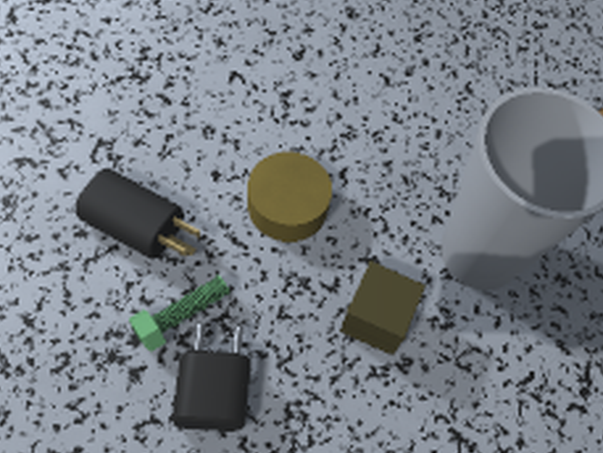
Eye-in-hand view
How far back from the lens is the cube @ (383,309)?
I'd say 35.0 centimeters.
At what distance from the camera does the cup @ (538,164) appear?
36.0 centimeters or so.
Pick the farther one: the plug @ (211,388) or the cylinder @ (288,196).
Looks like the cylinder.
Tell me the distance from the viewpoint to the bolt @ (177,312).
Approximately 36.2 centimeters.
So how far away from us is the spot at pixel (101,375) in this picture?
Its depth is about 35.9 centimeters.
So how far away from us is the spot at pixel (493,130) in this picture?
Roughly 33.5 centimeters.
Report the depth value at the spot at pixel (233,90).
That's 44.4 centimeters.
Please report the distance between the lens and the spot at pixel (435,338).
Maybe 37.8 centimeters.
